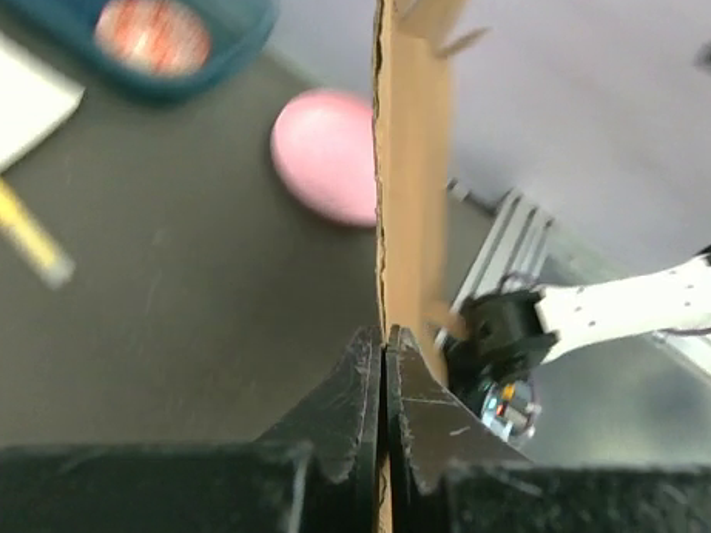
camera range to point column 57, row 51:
69.1 cm
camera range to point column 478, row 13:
73.4 cm
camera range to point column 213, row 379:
58.7 cm
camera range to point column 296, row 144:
75.1 cm
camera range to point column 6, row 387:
51.6 cm
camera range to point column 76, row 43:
66.4 cm
